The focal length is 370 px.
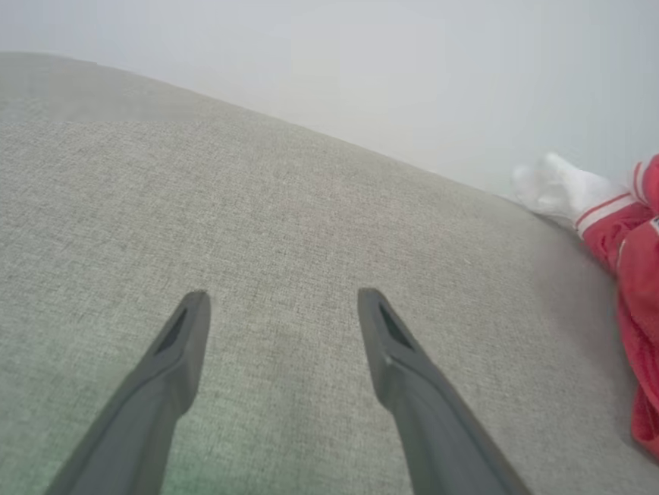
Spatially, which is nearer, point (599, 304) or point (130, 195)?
point (130, 195)

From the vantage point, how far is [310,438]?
5.40 inches

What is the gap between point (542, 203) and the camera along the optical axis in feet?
1.289

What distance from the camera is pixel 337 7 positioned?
1.581 ft

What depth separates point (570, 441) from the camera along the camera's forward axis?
176 millimetres

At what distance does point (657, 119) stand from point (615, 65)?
113 millimetres

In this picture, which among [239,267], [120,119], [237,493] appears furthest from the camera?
[120,119]

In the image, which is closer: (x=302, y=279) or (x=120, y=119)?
(x=302, y=279)

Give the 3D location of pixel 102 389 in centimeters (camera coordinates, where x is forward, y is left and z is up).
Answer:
(12.4, 8.2, -5.1)

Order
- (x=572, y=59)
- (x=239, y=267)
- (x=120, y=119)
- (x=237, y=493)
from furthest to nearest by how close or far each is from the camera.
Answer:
(x=572, y=59)
(x=120, y=119)
(x=239, y=267)
(x=237, y=493)

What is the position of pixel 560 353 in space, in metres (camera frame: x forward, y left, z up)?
(0.218, -0.131, -0.060)

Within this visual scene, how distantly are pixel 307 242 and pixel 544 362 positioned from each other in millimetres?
146

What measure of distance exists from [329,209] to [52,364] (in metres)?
0.178

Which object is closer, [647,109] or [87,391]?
[87,391]

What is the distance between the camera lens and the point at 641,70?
0.519 meters

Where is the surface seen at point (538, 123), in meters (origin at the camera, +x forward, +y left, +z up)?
(0.565, -0.298, 0.178)

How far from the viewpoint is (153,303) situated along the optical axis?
156 millimetres

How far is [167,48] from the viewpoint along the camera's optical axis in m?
0.509

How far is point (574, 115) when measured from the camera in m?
0.558

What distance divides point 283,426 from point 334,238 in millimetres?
120

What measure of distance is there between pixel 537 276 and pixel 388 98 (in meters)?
0.366

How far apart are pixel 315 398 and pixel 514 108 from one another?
54.9cm

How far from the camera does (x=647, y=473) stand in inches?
7.02
